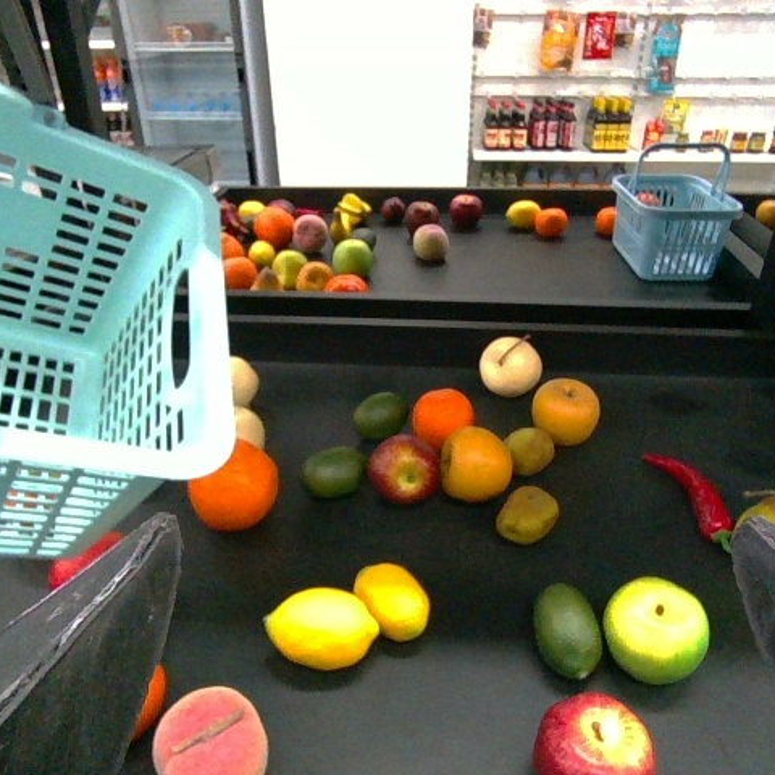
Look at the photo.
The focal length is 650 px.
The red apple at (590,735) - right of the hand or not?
yep
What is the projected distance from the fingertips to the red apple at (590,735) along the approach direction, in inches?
about 7.4 inches
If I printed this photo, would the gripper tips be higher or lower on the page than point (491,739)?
higher
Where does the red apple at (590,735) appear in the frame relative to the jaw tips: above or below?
below
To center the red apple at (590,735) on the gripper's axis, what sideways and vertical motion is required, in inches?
4.8 inches to the right; 13.9 inches down
